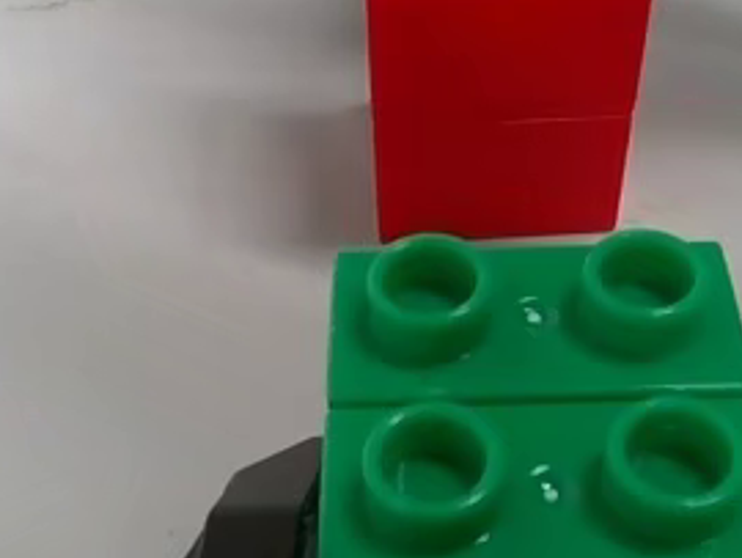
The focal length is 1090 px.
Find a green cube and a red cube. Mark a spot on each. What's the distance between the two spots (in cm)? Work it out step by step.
Green cube: pixel (551, 496), depth ≈ 7.5 cm
Red cube: pixel (504, 15), depth ≈ 11.4 cm
Gap in the image plane ≈ 4.7 cm
Depth gap = 11.4 - 7.5 = 3.9 cm
Straight-line distance = sqrt(gap in the image plane^2 + depth gap^2) = sqrt(4.7^2 + 3.9^2) = 6.1 cm
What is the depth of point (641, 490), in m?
0.071
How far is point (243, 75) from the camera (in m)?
0.156
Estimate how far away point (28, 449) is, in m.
0.113
